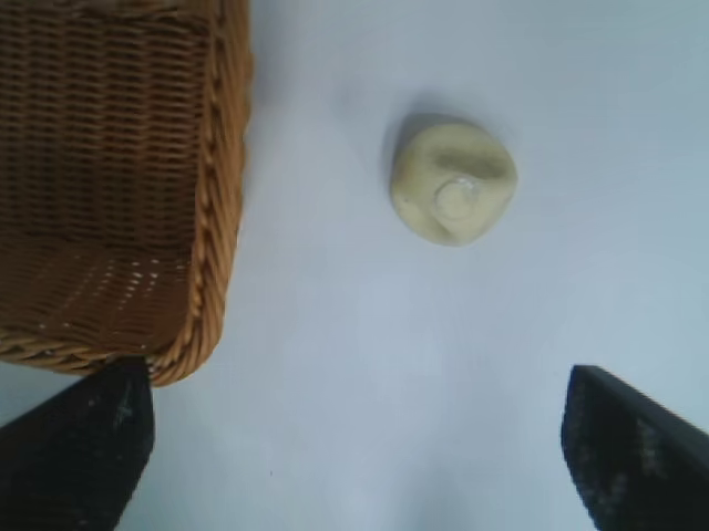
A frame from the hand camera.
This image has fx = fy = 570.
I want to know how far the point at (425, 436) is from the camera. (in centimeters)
34.2
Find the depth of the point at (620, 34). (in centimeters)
27.5
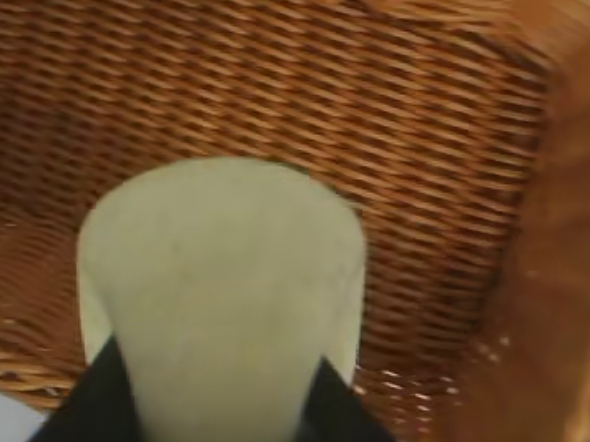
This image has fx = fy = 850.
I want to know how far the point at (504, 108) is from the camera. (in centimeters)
29.8
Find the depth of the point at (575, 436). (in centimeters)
22.5
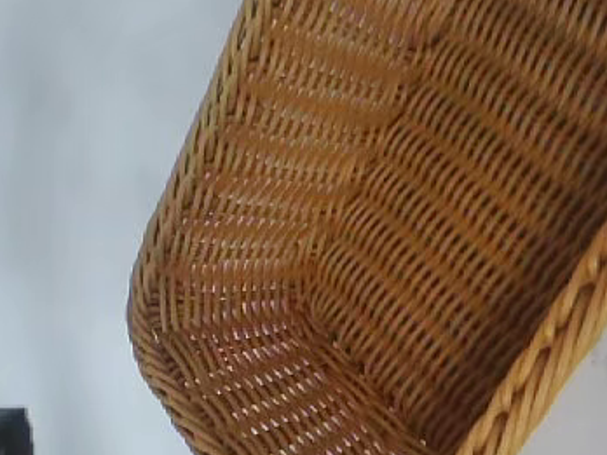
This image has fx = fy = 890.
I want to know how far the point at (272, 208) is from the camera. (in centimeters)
38.3
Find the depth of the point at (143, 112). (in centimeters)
52.3
